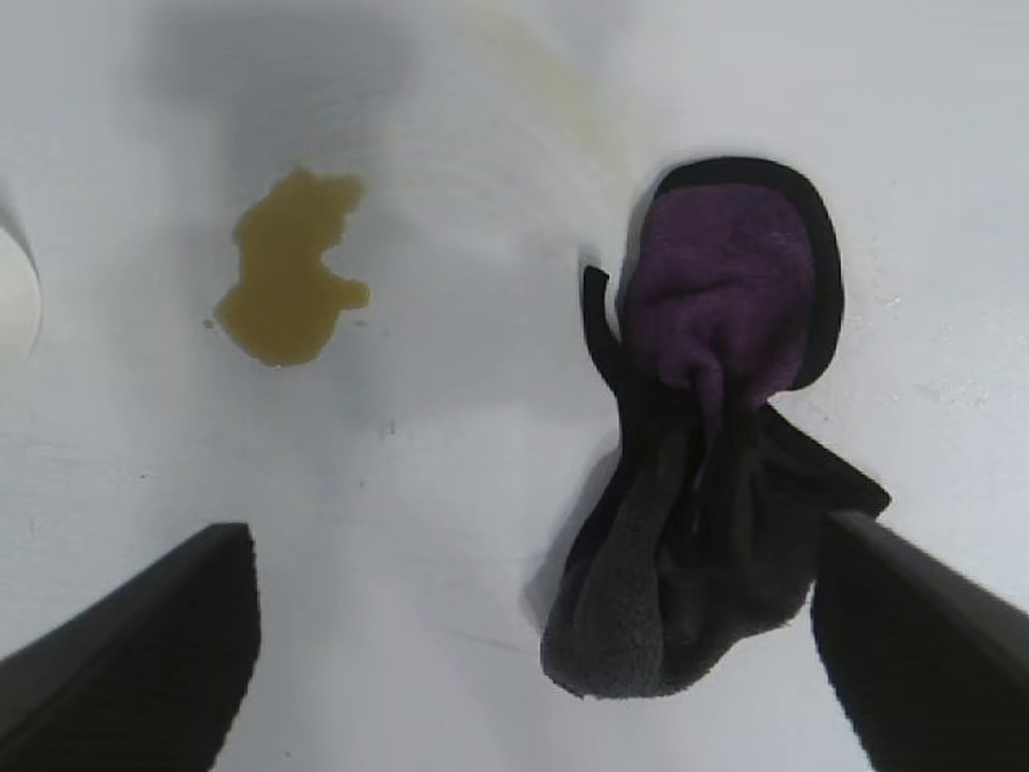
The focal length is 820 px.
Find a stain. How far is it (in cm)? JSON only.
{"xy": [293, 266], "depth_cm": 29.3}
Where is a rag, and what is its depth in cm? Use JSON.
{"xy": [708, 484], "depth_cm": 24.6}
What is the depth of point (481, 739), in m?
0.28
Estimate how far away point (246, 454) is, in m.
0.30
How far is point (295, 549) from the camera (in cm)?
29.7
